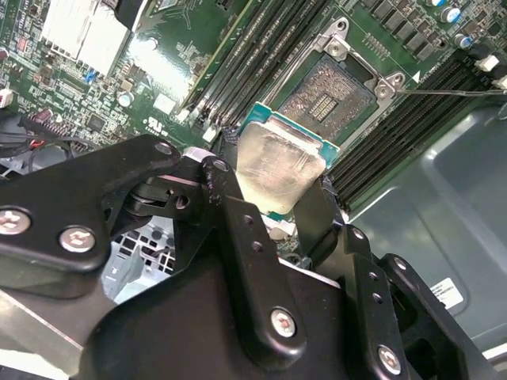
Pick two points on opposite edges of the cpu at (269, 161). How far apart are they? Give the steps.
Actual size ≈ 4.0 cm
Opposite edges: (237, 143), (309, 185)
Size in pixels = √((309 - 237)² + (185 - 143)²) = 83 px
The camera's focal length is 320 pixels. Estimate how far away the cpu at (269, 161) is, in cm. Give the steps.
Distance from the camera = focal length · actual size / size in pixels = 320 · 4.0 / 83 = 15.4 cm
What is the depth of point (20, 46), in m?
0.210
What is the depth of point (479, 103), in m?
0.226
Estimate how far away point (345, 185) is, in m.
0.269
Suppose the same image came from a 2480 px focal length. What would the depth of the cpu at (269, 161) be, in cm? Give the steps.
Distance from the camera = focal length · actual size / size in pixels = 2480 · 4.0 / 83 = 119.5 cm
